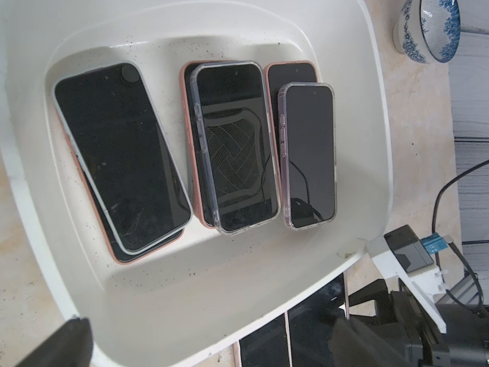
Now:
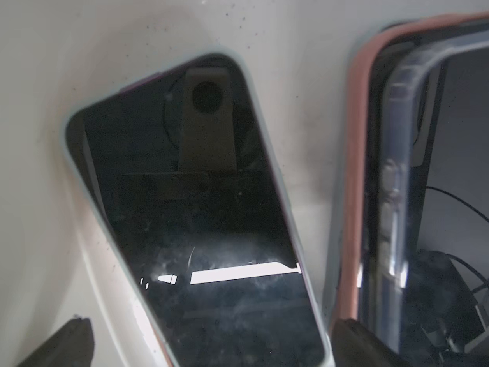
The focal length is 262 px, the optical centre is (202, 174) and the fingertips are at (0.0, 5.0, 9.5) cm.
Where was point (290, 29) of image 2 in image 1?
[156, 62]
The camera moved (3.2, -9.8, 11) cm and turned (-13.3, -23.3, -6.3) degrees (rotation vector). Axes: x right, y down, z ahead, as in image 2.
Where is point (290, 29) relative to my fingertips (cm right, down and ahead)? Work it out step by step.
Match in image 1: (156, 62)
Lens distortion: small, but non-square pixels can throw off triangulation
Depth by eye: about 10.3 cm
Right of the camera: about 3.5 cm
Down from the camera: about -5.4 cm
Offset = (right, down, depth) - fingertips = (3.5, -5.4, 10.3) - (0.0, 5.0, 9.5) = (3.5, -10.4, 0.8) cm
Between the fingers? no
